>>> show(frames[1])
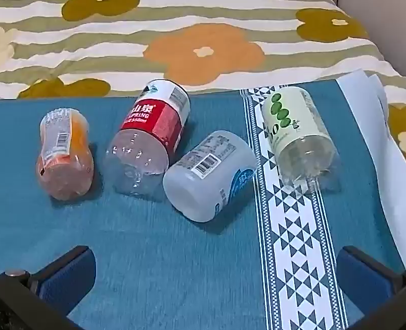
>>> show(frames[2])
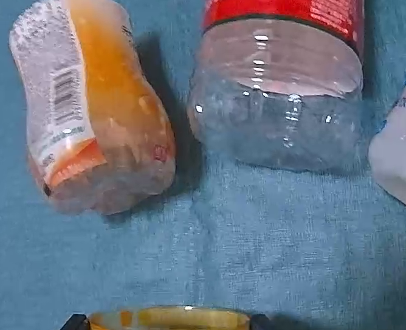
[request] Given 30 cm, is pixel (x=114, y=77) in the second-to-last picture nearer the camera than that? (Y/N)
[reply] N
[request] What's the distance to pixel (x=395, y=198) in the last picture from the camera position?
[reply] Its depth is about 16.8 cm.
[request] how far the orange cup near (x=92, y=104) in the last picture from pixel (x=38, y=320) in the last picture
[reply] approx 12.2 cm
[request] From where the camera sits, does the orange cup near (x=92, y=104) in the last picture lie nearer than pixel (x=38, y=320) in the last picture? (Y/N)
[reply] Y
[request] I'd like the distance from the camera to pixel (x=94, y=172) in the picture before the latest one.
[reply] Estimated at 39.7 cm.
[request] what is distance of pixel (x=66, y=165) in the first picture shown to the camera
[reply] Depth: 34.0 cm.
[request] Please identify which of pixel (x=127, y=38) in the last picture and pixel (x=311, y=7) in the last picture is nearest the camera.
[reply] Pixel (x=311, y=7) in the last picture is closest.
